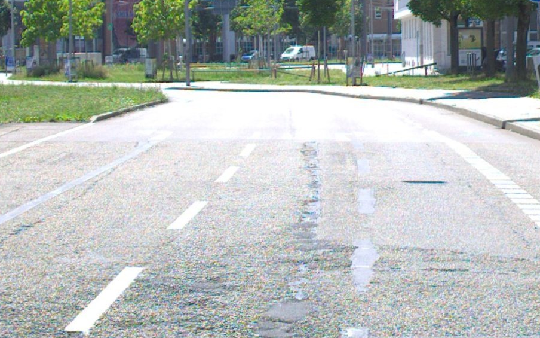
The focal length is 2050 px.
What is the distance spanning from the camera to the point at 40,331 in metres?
11.2

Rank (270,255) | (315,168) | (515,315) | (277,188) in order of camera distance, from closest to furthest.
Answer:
(515,315) < (270,255) < (277,188) < (315,168)

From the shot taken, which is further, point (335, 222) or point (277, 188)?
point (277, 188)

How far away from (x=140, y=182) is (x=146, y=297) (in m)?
9.42

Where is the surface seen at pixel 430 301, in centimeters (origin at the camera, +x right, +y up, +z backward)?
(97, -80, -1235)

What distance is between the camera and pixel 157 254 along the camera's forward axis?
14669 millimetres

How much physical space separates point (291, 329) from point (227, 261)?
307 centimetres

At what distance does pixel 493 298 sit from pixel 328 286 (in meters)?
1.14

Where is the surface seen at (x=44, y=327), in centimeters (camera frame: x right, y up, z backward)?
(-122, -85, -1120)

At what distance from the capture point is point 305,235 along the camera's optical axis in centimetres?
1623

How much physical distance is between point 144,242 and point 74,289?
2743 mm

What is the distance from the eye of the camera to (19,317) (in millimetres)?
11631

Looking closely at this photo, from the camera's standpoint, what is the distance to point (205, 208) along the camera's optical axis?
732 inches

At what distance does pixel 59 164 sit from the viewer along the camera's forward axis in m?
25.3

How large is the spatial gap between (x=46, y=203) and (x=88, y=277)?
233 inches

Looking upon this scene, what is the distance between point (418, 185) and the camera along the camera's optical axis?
2207 cm

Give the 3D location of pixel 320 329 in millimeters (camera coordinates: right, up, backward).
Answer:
(275, -871, -11229)

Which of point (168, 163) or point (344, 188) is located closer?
point (344, 188)

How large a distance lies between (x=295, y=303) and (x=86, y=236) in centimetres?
404

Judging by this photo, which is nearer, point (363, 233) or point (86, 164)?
point (363, 233)

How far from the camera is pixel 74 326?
1128 centimetres

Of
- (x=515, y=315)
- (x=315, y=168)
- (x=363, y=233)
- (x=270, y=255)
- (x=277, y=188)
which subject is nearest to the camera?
(x=515, y=315)

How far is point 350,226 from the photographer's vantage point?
16854 mm
